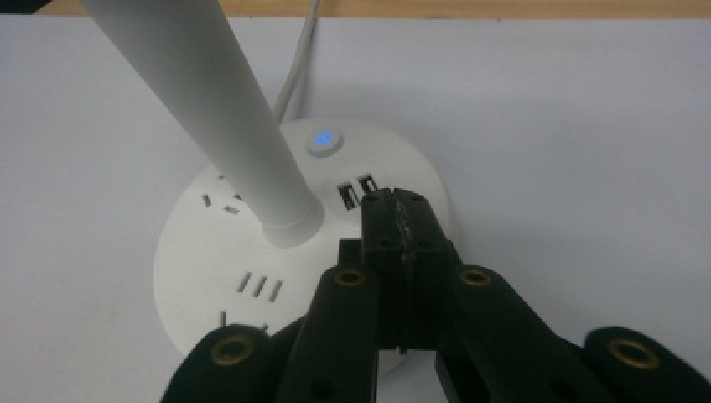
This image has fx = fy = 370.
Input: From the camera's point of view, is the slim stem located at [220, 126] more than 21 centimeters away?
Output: no
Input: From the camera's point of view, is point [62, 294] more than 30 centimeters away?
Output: no
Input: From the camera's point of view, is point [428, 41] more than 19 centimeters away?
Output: yes
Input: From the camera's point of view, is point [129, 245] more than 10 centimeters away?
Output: yes
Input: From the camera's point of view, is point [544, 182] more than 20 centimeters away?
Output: no
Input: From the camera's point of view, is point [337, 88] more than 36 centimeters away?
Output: no
